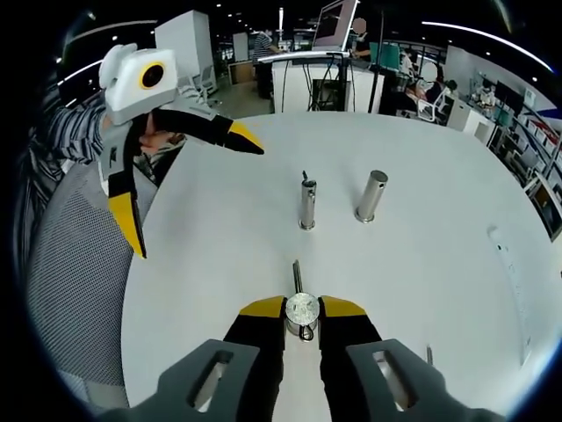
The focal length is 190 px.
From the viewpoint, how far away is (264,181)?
0.264m

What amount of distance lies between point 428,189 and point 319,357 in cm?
29.3

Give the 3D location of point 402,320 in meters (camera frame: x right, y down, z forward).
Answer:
(0.107, 0.102, 0.137)

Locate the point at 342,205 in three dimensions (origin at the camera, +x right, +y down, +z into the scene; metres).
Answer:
(0.064, -0.013, 0.232)

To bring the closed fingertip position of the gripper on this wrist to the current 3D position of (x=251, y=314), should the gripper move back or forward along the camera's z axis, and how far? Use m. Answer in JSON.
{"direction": "back", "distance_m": 0.041}

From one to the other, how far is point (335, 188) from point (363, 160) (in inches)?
3.82

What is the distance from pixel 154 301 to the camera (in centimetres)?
14.9

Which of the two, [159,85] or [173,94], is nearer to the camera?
[159,85]

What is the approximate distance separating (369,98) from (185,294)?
2.090 meters

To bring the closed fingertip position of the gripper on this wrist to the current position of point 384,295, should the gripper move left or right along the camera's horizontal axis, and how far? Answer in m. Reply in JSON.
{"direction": "right", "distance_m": 0.086}

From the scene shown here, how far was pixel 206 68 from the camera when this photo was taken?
2.463 meters

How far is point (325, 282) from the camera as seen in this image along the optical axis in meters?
0.170

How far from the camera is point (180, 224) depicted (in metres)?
0.218

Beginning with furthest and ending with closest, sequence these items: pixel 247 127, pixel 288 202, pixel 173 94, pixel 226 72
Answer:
pixel 226 72 → pixel 247 127 → pixel 288 202 → pixel 173 94

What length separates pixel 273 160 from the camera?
29.8 cm

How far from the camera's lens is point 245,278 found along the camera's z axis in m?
0.174

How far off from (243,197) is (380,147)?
0.282 m

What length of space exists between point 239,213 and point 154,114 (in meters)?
0.159

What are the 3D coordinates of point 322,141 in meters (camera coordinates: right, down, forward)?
(0.058, -0.141, 0.335)

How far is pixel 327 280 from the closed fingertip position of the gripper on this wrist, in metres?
0.054

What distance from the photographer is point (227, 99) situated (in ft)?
10.036

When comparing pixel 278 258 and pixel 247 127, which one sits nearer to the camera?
pixel 278 258

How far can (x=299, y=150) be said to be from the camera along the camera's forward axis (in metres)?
0.315

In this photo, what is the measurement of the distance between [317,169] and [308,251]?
5.58 inches

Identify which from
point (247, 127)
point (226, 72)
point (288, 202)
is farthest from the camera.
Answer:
point (226, 72)

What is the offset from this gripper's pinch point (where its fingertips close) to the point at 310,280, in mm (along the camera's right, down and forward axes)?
(13, 1, 46)

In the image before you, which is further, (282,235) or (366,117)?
(366,117)
